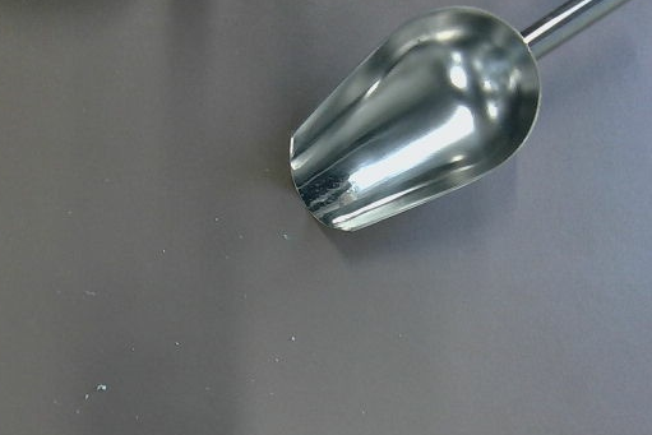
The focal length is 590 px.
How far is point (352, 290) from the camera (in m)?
0.361
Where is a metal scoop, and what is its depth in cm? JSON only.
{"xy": [439, 106], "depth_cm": 33.9}
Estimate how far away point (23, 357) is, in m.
0.359
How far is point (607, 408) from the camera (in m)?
0.356
